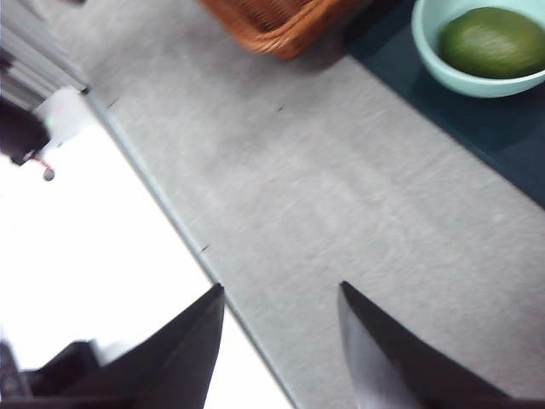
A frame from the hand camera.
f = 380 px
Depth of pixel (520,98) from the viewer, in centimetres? 31.7 cm
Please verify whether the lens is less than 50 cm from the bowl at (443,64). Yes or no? yes
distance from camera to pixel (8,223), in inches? 17.4 in
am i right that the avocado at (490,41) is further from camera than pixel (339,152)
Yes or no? no
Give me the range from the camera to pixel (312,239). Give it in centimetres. 33.4 cm
